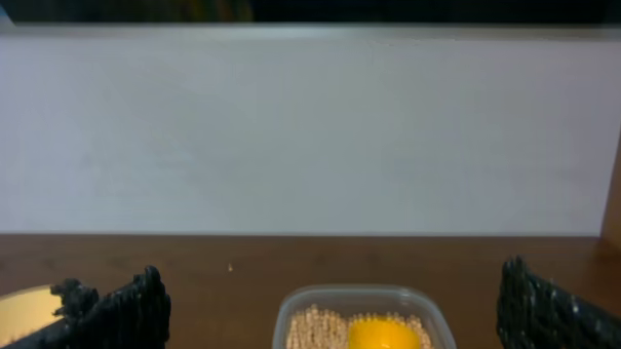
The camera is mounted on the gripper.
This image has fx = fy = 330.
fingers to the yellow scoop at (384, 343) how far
approx. 243 mm
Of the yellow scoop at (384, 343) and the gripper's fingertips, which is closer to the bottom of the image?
the yellow scoop at (384, 343)
